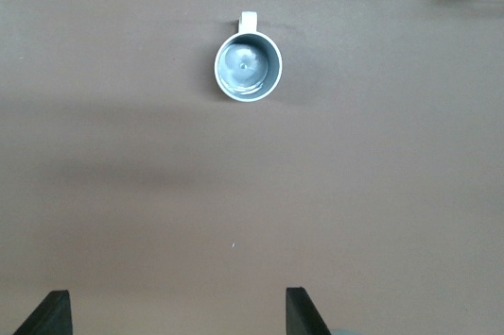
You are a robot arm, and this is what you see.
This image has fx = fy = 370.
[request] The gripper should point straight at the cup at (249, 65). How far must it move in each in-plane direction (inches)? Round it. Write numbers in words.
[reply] Three inches to the right / six inches up
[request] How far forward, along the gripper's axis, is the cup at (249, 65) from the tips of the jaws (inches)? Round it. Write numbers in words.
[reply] Fifteen inches
